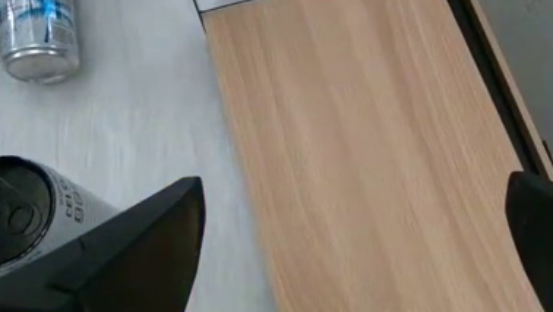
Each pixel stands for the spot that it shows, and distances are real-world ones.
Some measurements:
The distance from the spot at (x=307, y=258) to the spot at (x=514, y=94) is 22.1 cm.
The actual distance between the spot at (x=149, y=205) and the spot at (x=108, y=56) is close to 37.9 cm.
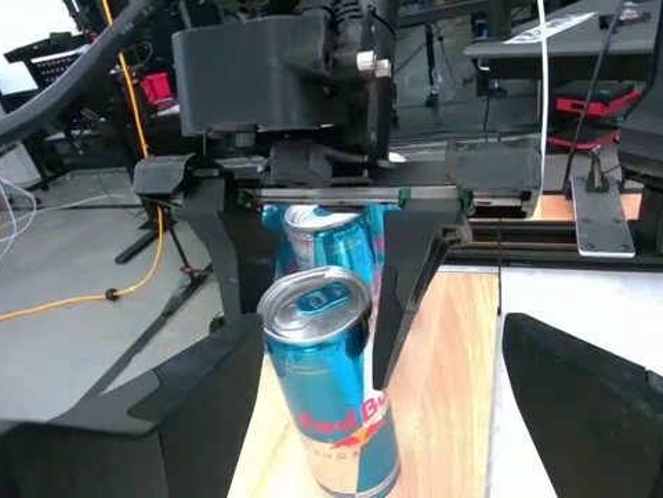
The distance from the spot at (x=250, y=448) to the spot at (x=225, y=228) is 17.0 cm.
The actual distance between the spot at (x=256, y=300) and the spot at (x=426, y=425) is close to 14.9 cm.
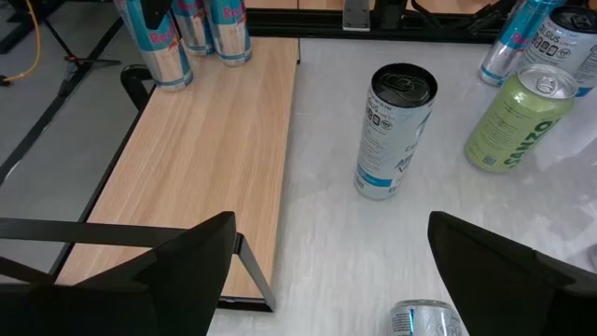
The distance from the spot at (x=148, y=190) to the spot at (x=451, y=250) is 30.9 cm.
The actual distance between the spot at (x=4, y=214) and the spot at (x=323, y=287) is close to 167.2 cm.
